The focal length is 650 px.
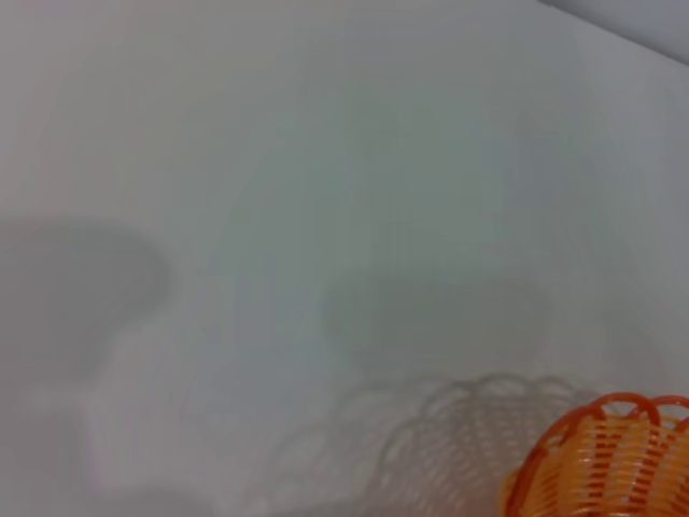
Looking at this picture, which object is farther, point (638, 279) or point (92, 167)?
point (638, 279)

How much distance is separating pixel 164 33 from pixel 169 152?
58 mm

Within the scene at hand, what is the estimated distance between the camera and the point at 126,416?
230 millimetres

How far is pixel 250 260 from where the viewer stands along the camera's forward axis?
0.909 ft

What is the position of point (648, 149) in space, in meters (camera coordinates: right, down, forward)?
(0.206, -0.074, 0.438)

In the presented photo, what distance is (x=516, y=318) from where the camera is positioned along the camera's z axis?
0.33m

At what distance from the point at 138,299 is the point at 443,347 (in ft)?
0.46

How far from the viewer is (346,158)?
12.46 inches

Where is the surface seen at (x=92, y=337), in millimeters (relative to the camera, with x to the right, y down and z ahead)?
(-88, 27, 236)

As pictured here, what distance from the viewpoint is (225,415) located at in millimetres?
246

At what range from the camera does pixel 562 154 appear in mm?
391

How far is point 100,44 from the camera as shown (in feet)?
0.91

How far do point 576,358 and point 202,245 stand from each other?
0.20 m

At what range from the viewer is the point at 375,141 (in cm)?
32.7

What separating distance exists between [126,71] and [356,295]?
13.7cm

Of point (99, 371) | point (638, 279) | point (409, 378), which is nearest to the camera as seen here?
point (99, 371)

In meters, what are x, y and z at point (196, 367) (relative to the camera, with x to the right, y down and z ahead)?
(-0.054, 0.041, 0.251)

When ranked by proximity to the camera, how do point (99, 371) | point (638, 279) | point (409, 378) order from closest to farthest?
1. point (99, 371)
2. point (409, 378)
3. point (638, 279)

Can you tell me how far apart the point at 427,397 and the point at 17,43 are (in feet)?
0.73

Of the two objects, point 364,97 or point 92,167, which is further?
point 364,97

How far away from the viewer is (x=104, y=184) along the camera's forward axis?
0.26 m

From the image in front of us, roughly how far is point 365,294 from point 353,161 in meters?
0.07
